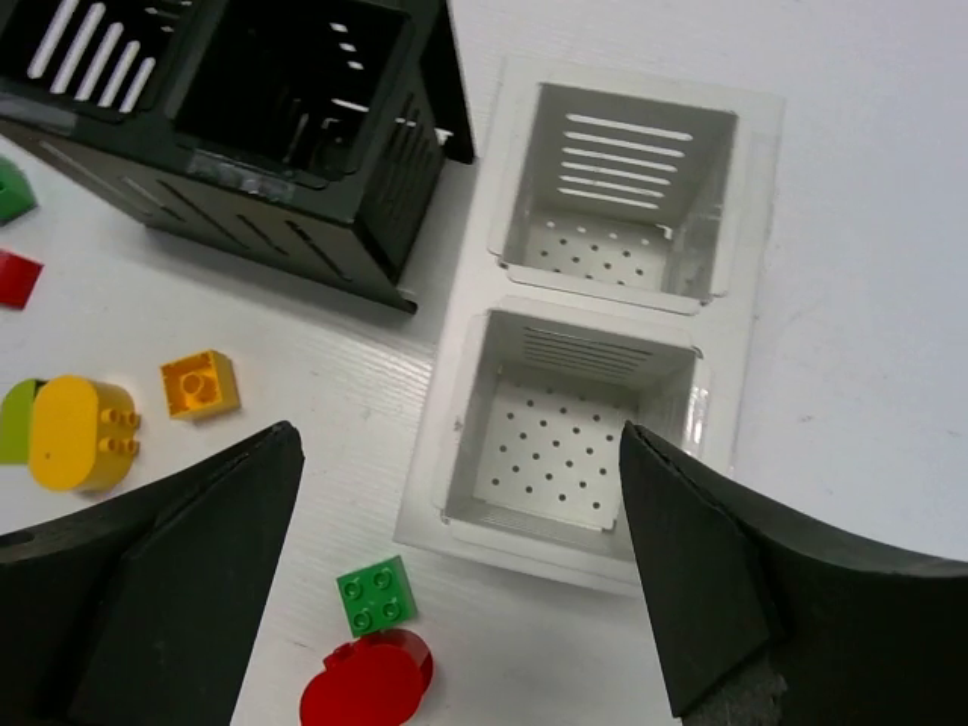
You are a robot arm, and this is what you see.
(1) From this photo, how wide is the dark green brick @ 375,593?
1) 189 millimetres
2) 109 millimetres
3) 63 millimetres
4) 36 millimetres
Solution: 4) 36 millimetres
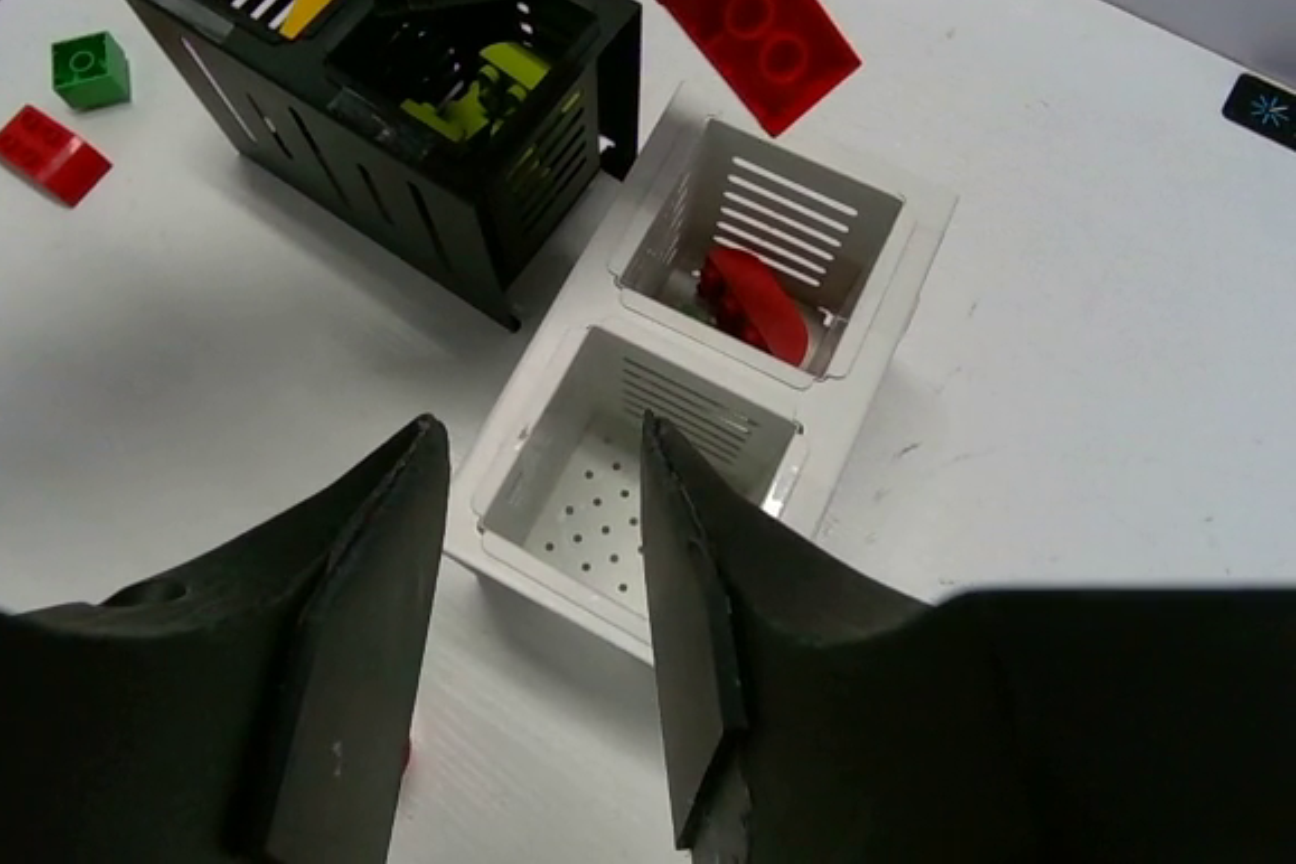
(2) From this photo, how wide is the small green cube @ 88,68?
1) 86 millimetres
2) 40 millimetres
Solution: 2) 40 millimetres
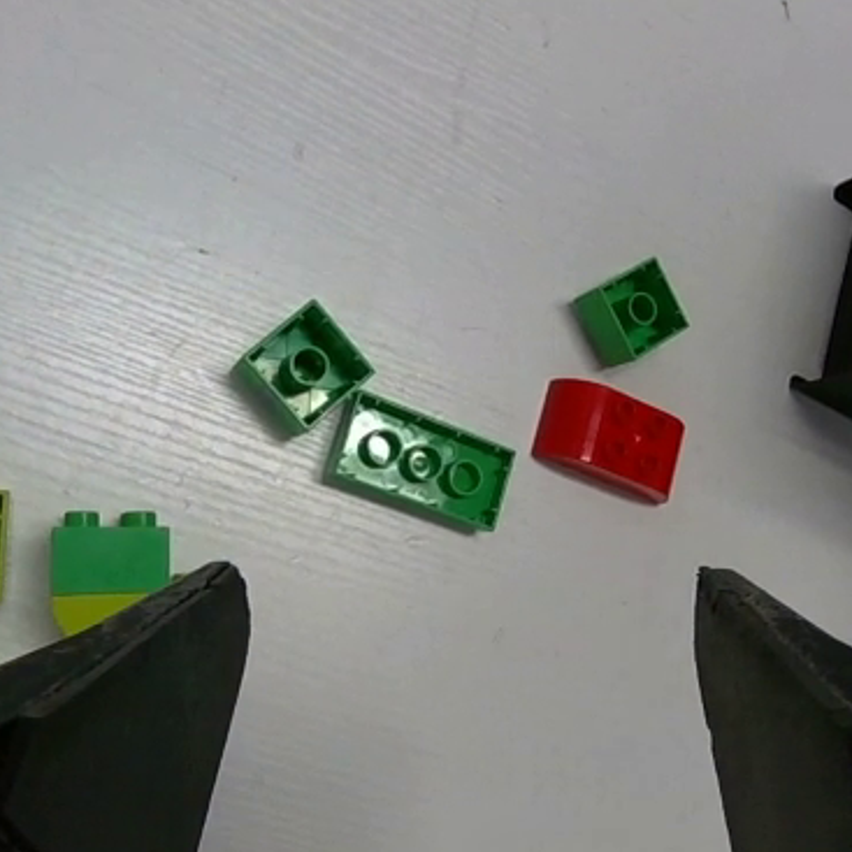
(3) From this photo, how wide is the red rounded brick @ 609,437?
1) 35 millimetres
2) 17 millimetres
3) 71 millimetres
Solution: 1) 35 millimetres
